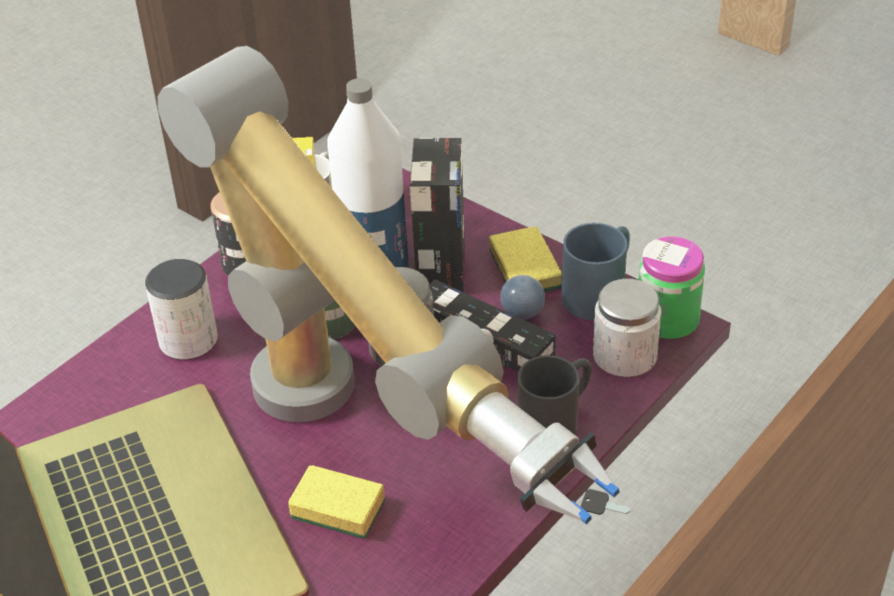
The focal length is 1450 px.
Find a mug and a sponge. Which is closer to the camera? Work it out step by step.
Mug: pixel (589, 275), depth ≈ 179.3 cm
Sponge: pixel (337, 502), depth ≈ 159.9 cm
Compare the depths: 159.9 < 179.3
Closer: sponge
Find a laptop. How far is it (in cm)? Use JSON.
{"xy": [140, 509], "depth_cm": 162.1}
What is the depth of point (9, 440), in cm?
168.6
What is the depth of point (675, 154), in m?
3.663
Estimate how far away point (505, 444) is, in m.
1.481
